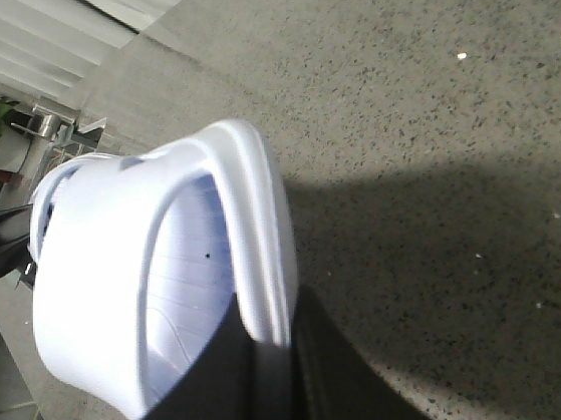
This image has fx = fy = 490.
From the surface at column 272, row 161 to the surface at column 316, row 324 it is 4 centimeters.
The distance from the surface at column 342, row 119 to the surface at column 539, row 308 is 18 centimeters.
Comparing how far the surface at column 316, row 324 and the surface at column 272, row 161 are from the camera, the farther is the surface at column 272, row 161.
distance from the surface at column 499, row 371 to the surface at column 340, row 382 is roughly 15 centimeters
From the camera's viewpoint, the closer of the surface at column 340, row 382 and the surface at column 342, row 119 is the surface at column 340, row 382.
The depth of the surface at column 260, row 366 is 9 centimeters.
